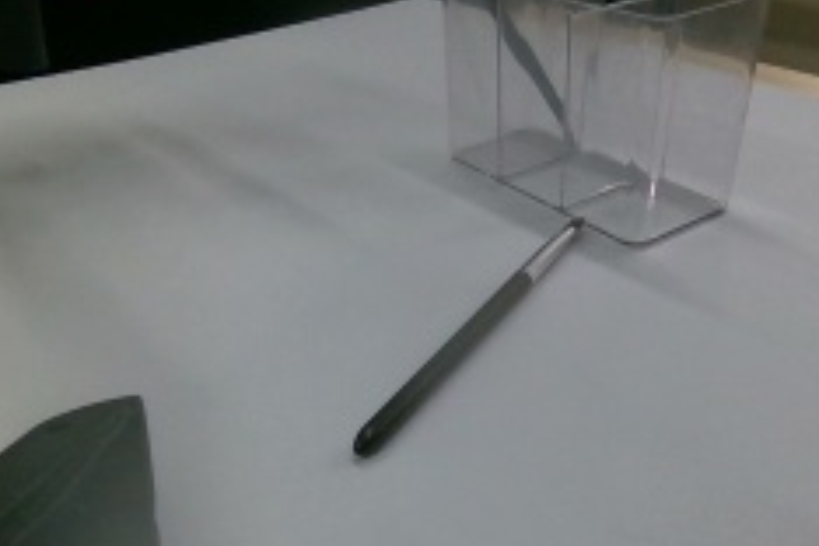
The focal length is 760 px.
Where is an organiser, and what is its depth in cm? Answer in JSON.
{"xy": [600, 47], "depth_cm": 26.6}
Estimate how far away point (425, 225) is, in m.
0.321
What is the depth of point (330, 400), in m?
0.234
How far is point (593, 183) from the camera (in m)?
0.298
